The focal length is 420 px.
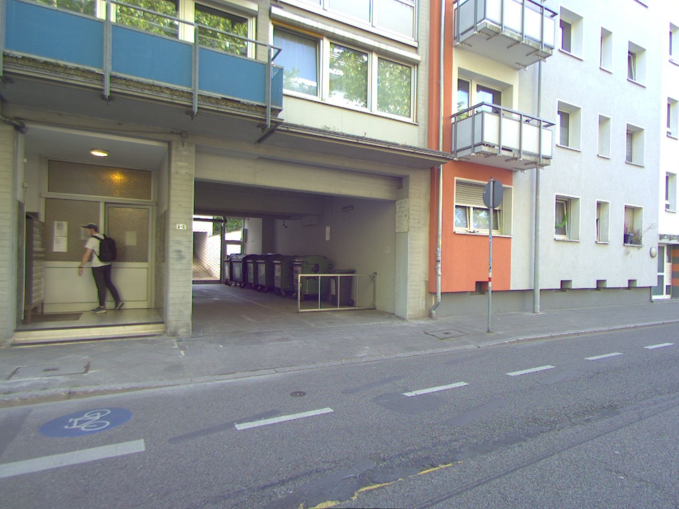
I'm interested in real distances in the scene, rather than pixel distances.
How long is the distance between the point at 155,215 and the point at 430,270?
655 cm

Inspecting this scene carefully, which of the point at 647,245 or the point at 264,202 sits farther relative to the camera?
the point at 647,245

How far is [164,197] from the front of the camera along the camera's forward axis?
7.72 metres

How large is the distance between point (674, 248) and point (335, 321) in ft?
50.6

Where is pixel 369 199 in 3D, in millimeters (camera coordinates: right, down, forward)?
(855, -1484, 11773)

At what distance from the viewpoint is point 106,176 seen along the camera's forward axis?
934cm

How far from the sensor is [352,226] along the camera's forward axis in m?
12.7

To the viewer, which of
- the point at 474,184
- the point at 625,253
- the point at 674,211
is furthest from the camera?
the point at 674,211

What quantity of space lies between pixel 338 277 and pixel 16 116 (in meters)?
7.90

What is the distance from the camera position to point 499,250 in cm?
1125

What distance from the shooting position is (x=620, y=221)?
47.0 ft

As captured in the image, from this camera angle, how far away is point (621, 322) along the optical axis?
10.1m

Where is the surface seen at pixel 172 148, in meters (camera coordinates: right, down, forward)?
(-2.94, -1.80, 7.59)

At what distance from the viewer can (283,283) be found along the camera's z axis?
14.7 metres

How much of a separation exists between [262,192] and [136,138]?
6.20 meters

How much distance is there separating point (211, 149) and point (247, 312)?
3.62 meters

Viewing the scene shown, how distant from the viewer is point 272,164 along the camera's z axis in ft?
29.5

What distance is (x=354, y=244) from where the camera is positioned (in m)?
12.6

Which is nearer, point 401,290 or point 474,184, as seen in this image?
point 401,290

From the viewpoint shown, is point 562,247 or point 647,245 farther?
point 647,245

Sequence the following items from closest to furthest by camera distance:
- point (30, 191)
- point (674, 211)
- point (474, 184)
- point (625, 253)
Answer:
point (30, 191) < point (474, 184) < point (625, 253) < point (674, 211)

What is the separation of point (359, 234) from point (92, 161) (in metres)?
6.75

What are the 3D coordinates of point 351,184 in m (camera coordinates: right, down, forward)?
(0.30, -1.61, 9.94)
